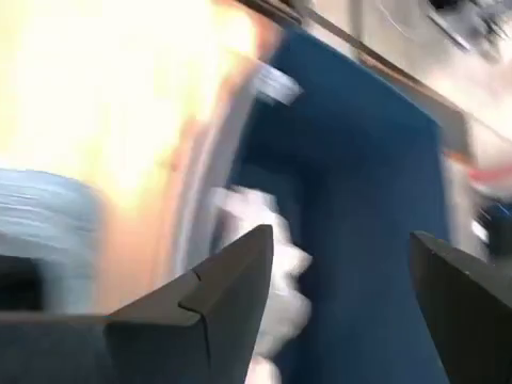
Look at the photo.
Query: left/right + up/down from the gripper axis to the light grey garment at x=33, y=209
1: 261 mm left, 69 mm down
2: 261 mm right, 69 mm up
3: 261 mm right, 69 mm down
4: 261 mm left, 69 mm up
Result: 1
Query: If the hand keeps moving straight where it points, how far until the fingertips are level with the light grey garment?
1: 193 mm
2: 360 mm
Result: 1
